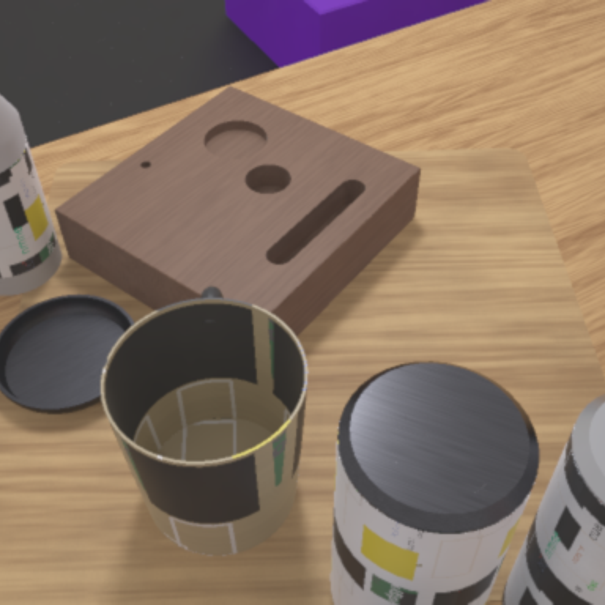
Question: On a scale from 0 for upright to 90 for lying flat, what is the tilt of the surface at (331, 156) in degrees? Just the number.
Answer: 90

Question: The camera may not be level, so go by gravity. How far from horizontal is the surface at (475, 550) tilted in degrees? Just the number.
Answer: 90

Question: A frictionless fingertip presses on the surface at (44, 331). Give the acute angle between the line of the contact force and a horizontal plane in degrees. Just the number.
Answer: 89

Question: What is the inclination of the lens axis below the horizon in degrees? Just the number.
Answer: 48

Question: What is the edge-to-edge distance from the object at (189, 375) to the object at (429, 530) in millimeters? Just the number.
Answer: 23

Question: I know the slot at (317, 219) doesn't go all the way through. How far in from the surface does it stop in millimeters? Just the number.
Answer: 19

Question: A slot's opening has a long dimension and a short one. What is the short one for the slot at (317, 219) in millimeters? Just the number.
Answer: 15

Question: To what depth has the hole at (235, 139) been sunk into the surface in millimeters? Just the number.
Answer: 7

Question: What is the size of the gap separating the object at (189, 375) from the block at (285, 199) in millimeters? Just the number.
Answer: 7

